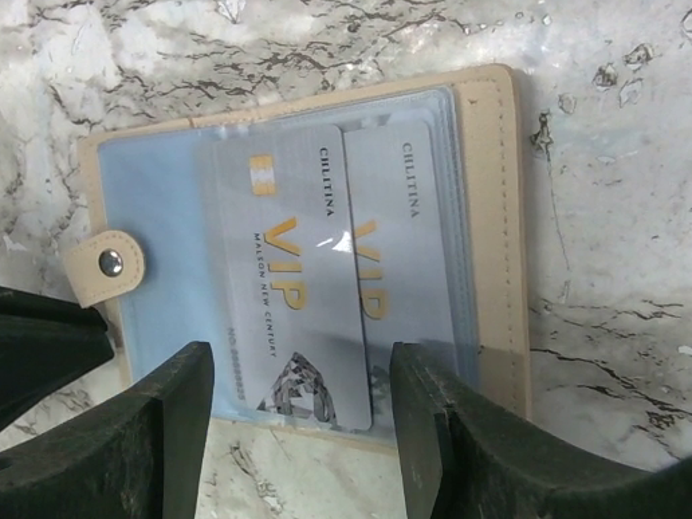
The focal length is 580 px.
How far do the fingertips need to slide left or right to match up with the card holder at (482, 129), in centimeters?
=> Just about 4.2 cm to the right.
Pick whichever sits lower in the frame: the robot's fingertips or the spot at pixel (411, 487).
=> In the frame, the spot at pixel (411, 487) appears lower than the robot's fingertips.
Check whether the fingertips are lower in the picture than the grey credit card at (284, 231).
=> Yes.
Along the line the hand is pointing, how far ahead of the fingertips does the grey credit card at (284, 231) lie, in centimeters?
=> About 3.9 cm, forward only.
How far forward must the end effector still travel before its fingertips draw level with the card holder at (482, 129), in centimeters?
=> About 3.1 cm.
